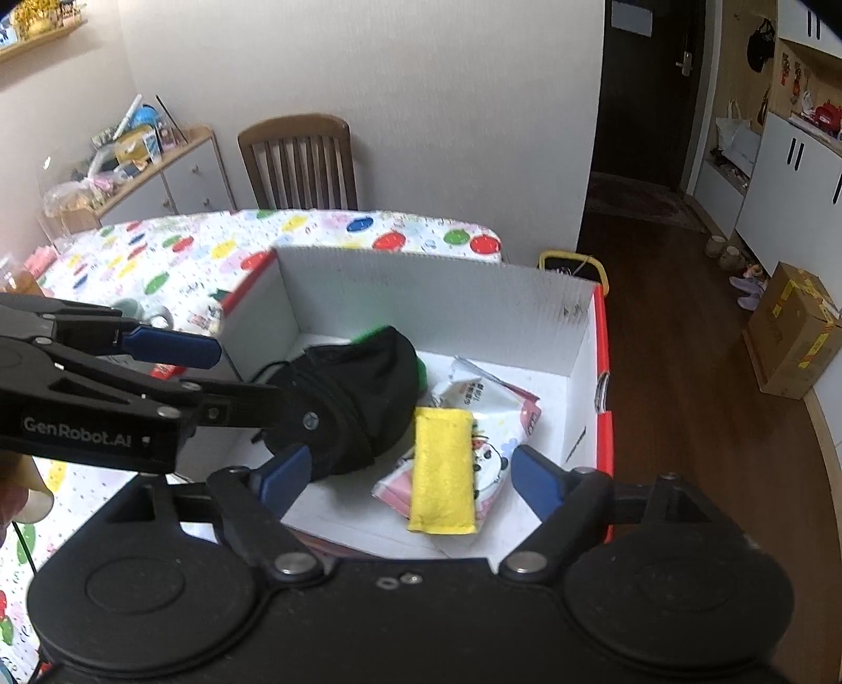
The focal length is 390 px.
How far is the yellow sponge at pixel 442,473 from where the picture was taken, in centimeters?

24.3 centimeters

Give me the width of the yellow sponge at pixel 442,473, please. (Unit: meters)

0.039 meters

